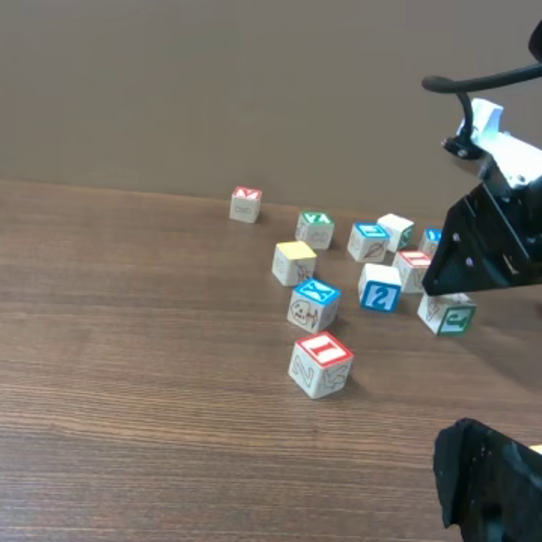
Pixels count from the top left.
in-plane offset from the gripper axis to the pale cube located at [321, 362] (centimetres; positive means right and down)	+7.2, +12.4
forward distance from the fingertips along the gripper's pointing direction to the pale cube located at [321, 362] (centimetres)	19.5
